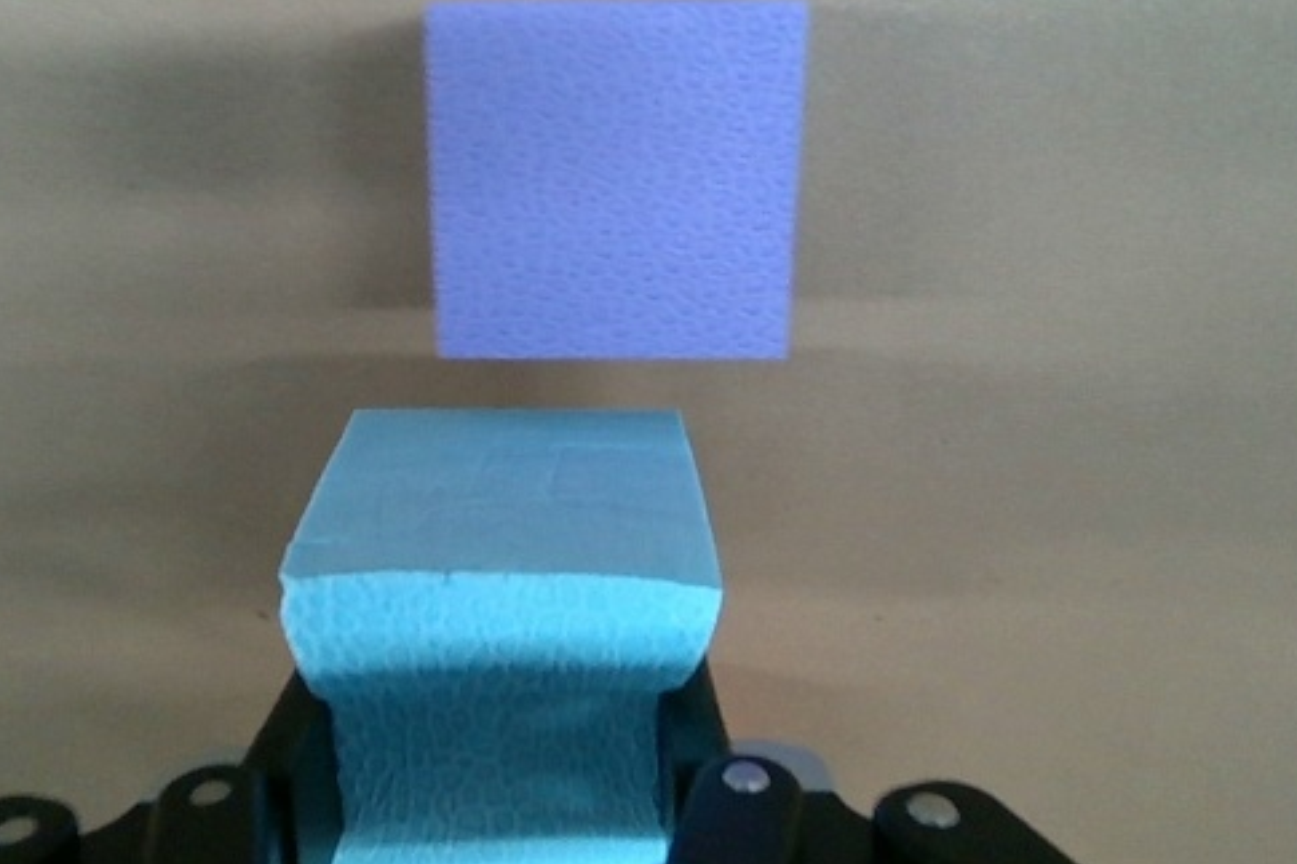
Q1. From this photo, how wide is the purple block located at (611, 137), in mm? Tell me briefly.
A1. Measured across, the purple block located at (611, 137) comes to 59 millimetres.

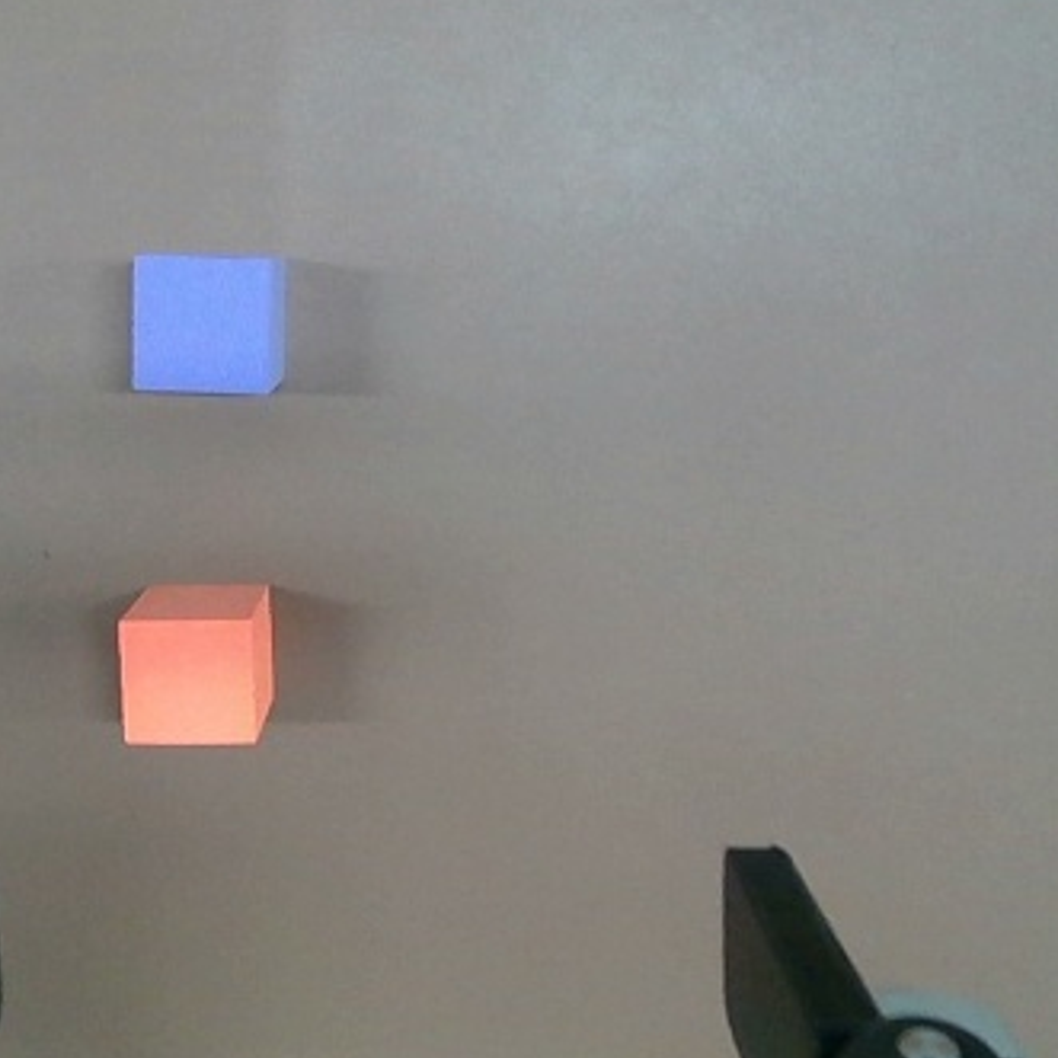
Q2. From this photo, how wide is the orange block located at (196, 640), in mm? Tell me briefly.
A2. Measured across, the orange block located at (196, 640) comes to 68 millimetres.

